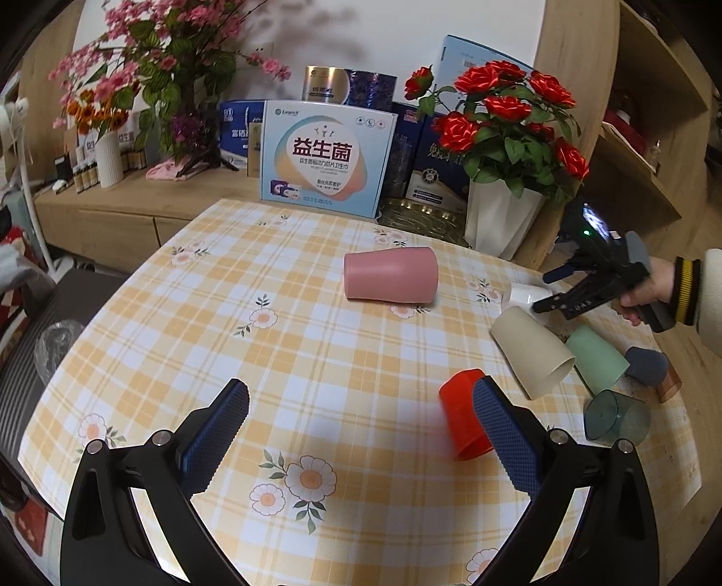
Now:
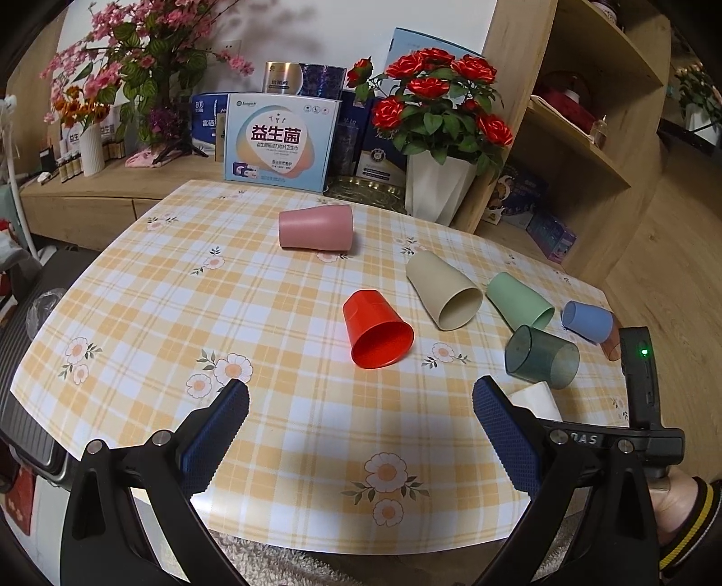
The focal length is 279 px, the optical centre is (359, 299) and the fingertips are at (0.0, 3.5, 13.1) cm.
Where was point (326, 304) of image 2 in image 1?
[413, 379]
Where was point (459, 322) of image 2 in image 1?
[547, 389]
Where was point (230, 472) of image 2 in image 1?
out of view
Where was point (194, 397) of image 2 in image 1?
[262, 514]
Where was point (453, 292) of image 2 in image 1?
[555, 365]
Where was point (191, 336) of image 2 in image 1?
[246, 431]
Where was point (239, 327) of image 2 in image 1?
[310, 417]
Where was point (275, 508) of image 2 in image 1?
out of view
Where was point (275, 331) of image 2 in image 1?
[358, 421]
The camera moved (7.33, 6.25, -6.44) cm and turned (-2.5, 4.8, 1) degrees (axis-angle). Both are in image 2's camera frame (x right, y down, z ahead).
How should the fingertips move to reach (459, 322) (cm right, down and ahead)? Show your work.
Same point in image 1: (547, 389)
Lens distortion: too large to triangulate
Depth by eye ≈ 36.2 cm
Right of the camera ≈ 13.6 cm
Down from the camera ≈ 3.0 cm
Offset = (right, down, depth) − fingertips = (13.6, 3.0, 36.2) − (0.0, 3.5, 13.1) = (13.6, -0.5, 23.1) cm
Between the fingers? no
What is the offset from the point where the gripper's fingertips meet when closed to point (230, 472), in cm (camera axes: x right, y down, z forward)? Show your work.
Same point in image 1: out of view, so can't triangulate
Depth by eye ≈ 17.8 cm
Right of the camera ≈ -10.5 cm
Down from the camera ≈ 14.2 cm
Offset = (right, down, depth) − fingertips = (-10.5, 14.2, 17.8) − (0.0, 3.5, 13.1) = (-10.5, 10.7, 4.7) cm
Between the fingers? no
